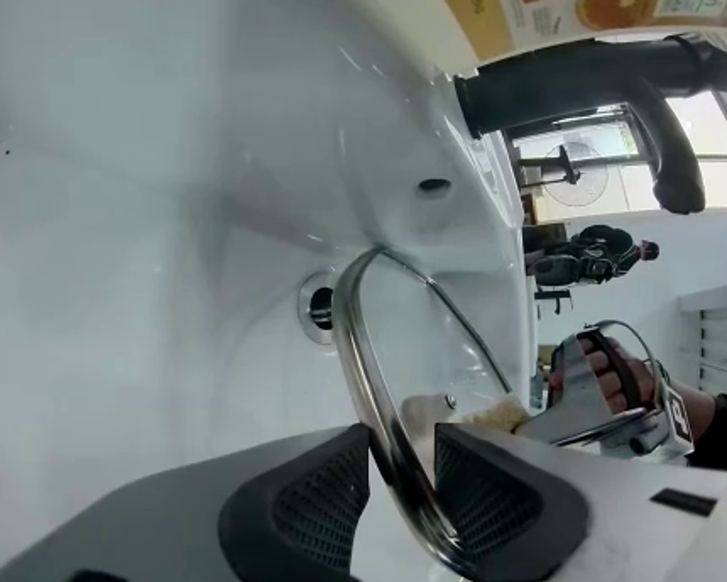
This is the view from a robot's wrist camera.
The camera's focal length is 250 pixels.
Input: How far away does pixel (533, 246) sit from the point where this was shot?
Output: 2.37 m
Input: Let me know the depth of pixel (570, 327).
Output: 2.62 m
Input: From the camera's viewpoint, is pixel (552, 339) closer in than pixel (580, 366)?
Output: no
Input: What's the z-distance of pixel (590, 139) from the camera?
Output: 2.68 m
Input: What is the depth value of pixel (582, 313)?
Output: 2.52 m
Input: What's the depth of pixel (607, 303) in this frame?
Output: 2.32 m
